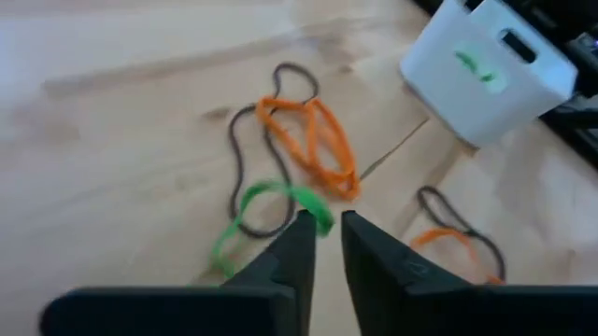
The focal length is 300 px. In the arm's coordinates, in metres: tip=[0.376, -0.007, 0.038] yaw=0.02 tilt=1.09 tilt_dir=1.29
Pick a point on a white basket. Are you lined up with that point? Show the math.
White basket: pixel (492, 99)
Spot straight below the gripper: (274, 265)
Gap right in the picture ≈ 0.179 m
Gap up in the picture ≈ 0.165 m
Picture right, in the arm's axes = (cos(yaw), sin(yaw)) = (cos(0.02), sin(0.02)) = (1.000, 0.020)
Picture up, in the arm's axes = (-sin(yaw), cos(yaw)) = (-0.020, 1.000)
Move = gap right × picture right + gap up × picture up = 0.179 × (1.000, 0.020) + 0.165 × (-0.020, 1.000) = (0.176, 0.169) m
Target = tip + move = (0.376, -0.007) + (0.176, 0.169) = (0.552, 0.162) m
Distance to move = √(0.176² + 0.169²) = 0.244 m
Lined up (within 0.02 m)? 0.244 ≥ 0.02, so no
